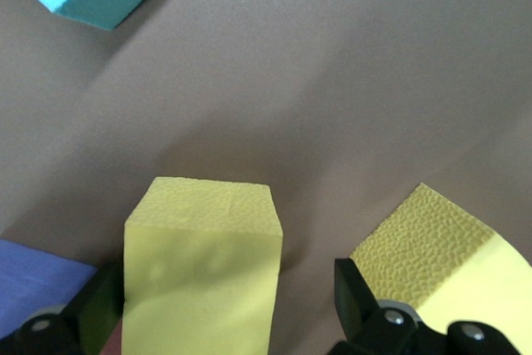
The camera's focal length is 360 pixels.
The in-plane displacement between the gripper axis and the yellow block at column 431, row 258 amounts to 0.088 m to the right and 0.007 m up.
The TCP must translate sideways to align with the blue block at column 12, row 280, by 0.103 m to the left.
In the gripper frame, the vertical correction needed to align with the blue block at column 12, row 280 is 0.009 m down.
